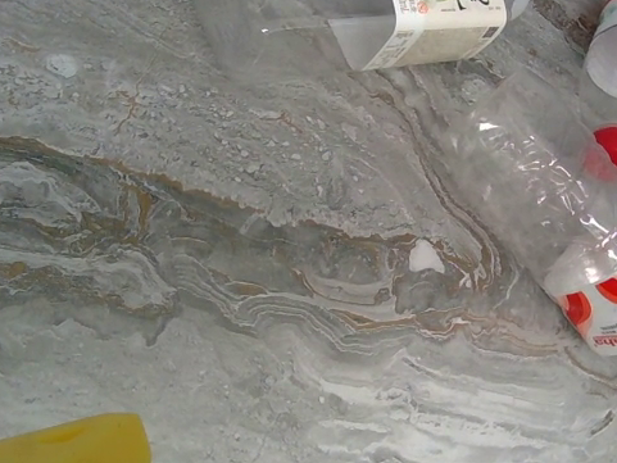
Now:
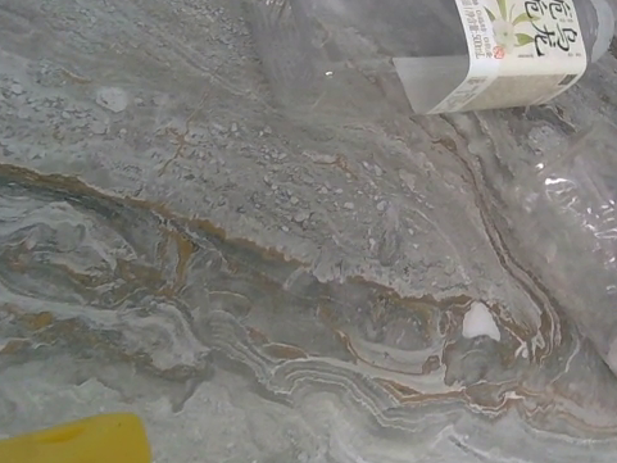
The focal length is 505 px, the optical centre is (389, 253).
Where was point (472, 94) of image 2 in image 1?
[403, 48]
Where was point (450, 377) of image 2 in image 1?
[401, 306]
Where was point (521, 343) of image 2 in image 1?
[464, 274]
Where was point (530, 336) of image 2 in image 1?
[472, 268]
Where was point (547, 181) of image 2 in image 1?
[480, 128]
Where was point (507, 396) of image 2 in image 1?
[454, 322]
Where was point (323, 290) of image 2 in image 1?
[278, 233]
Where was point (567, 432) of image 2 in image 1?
[511, 351]
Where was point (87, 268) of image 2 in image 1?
[54, 221]
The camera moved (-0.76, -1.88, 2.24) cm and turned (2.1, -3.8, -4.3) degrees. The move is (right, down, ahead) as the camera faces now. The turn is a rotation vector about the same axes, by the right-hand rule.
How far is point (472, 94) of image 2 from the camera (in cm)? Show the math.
In image 1: (403, 48)
Lens distortion: small
With the camera's turn undone = (403, 48) rotated by (-2.1, 3.8, 4.3) degrees = (451, 71)
Disparity in y = 71 - 94 = -23 px
Pixels from centre = 71 - 253 = -182 px
Depth = (focal length * move down - pixels from centre * move ahead) / disparity = (505 * (-1.88) - (-182) * 2.24) / (-23) = (-949.4 - (-407.68)) / (-23) = -541.72 / (-23) = 23.6 cm
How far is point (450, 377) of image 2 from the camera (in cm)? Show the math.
In image 1: (401, 306)
Lens distortion: small
With the camera's turn undone = (401, 306) rotated by (-2.1, 3.8, 4.3) degrees = (430, 327)
Disparity in y = 327 - 377 = -50 px
Pixels from centre = 327 - 253 = 74 px
Depth = (focal length * move down - pixels from centre * move ahead) / disparity = (505 * (-1.88) - 74 * 2.24) / (-50) = (-949.4 - 165.76) / (-50) = -1115.16 / (-50) = 22.3 cm
